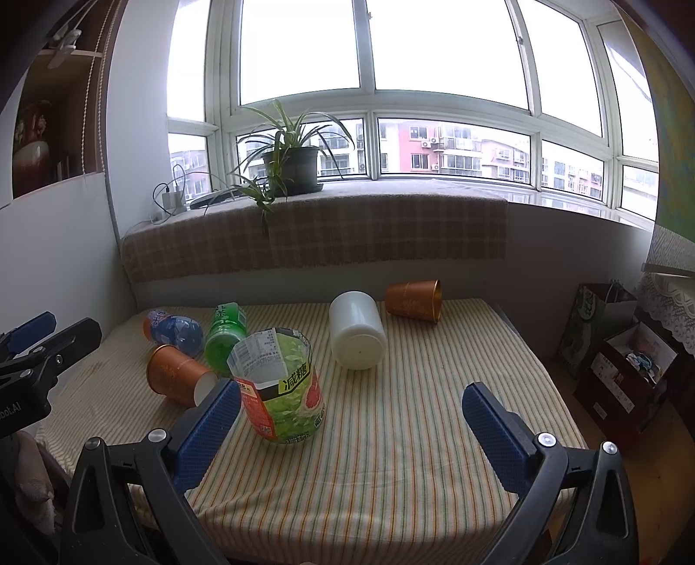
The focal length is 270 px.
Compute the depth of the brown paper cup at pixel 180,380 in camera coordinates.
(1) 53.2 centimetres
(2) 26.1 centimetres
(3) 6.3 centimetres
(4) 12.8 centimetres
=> 2
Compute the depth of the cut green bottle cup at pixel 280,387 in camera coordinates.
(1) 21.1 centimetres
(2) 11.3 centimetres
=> 1
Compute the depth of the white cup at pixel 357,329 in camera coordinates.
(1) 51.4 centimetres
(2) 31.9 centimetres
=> 2
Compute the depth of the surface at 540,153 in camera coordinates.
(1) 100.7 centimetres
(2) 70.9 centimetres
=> 1
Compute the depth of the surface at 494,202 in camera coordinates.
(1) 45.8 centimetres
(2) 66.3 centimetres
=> 1
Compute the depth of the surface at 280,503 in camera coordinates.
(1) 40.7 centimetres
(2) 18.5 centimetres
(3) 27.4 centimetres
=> 2
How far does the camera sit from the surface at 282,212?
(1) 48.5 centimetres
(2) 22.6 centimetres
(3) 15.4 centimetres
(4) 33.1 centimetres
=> 1
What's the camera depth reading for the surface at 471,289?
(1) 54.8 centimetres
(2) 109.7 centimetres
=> 1
